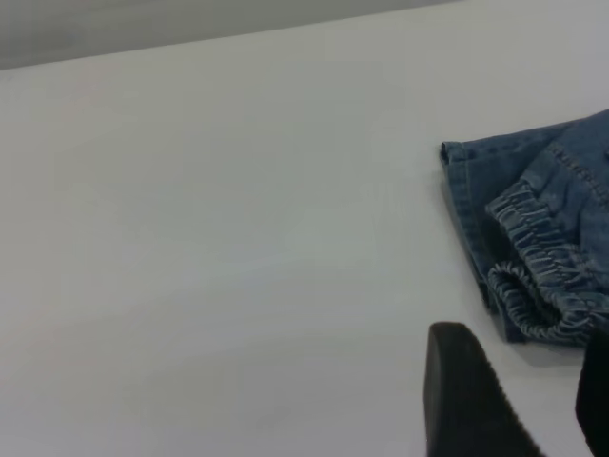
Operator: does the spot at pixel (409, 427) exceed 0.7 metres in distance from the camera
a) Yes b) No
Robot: b
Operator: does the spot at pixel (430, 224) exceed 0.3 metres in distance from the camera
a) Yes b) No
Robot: a
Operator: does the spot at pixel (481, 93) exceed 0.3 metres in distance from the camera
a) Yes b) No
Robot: a
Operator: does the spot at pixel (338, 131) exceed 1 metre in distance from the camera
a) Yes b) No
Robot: b
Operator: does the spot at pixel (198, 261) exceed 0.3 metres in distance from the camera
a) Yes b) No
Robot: a
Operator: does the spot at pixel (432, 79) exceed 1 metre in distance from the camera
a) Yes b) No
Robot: b
